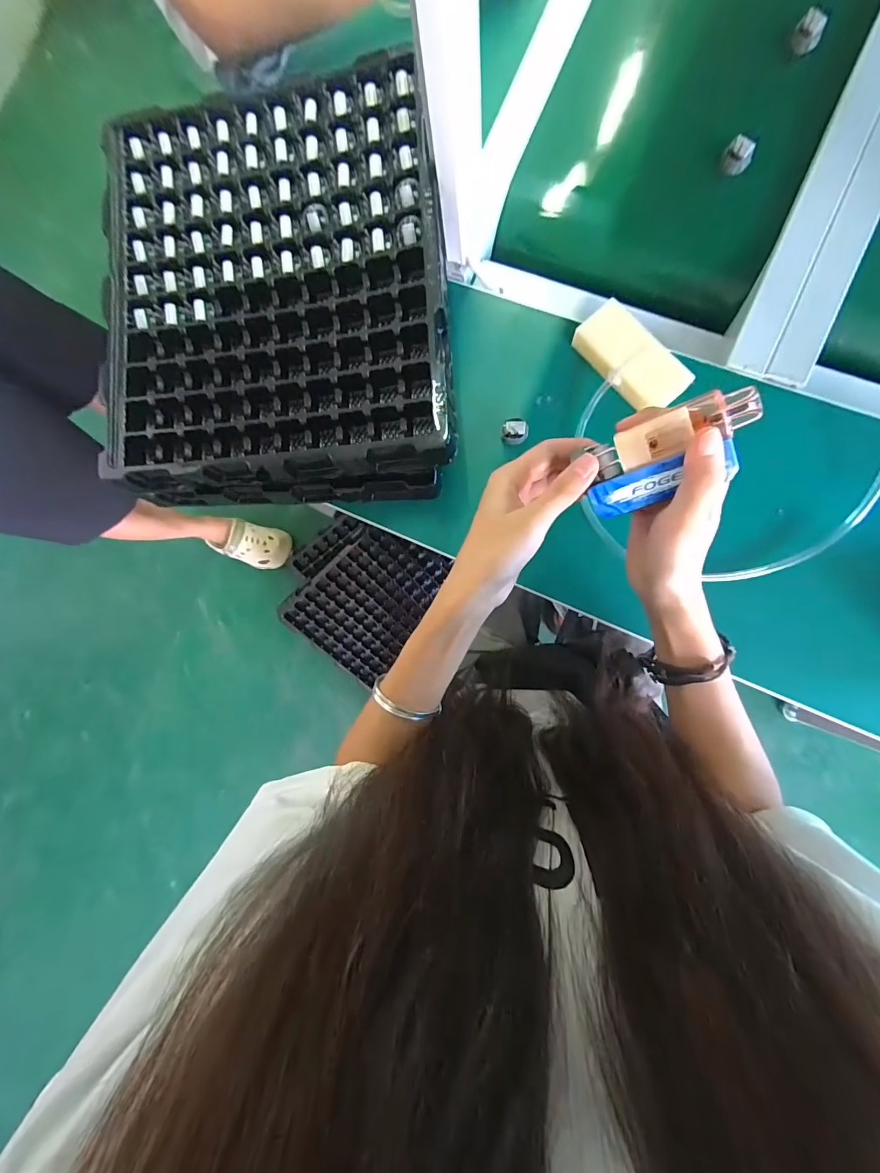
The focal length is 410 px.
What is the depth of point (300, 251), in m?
0.398
